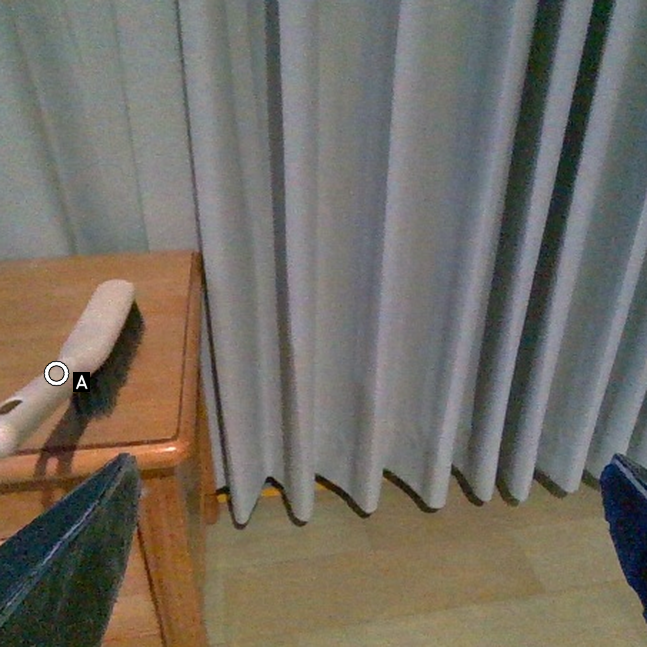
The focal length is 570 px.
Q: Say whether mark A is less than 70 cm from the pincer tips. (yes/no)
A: Yes.
